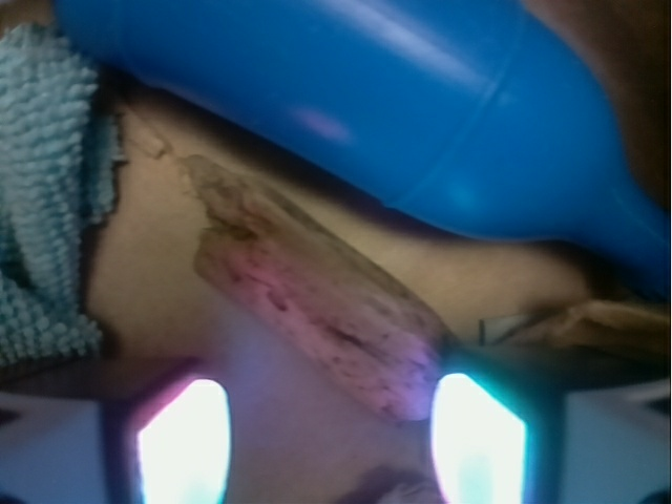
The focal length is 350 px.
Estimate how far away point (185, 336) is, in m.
0.07
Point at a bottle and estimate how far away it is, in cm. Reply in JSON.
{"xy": [399, 93], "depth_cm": 4.0}
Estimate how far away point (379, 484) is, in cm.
7.5
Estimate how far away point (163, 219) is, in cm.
6.6
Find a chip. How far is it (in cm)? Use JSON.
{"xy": [314, 305], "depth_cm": 5.9}
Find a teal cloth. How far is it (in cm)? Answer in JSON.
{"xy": [42, 209], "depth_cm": 5.3}
